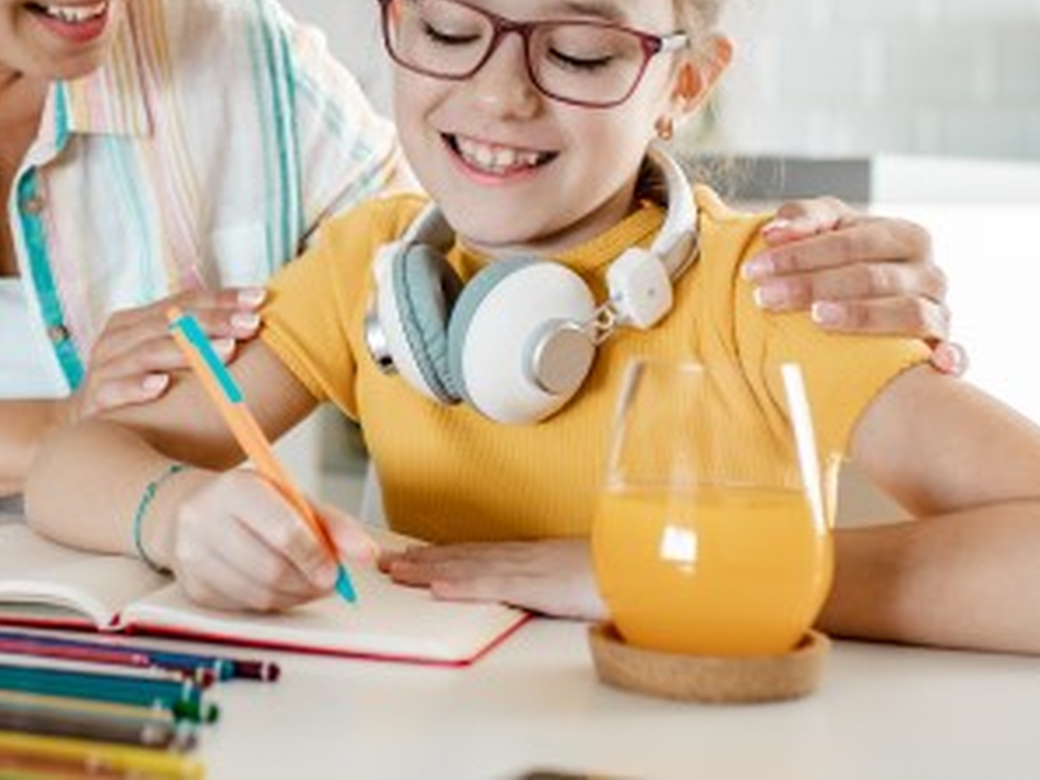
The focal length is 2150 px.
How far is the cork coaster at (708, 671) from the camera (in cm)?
95.7
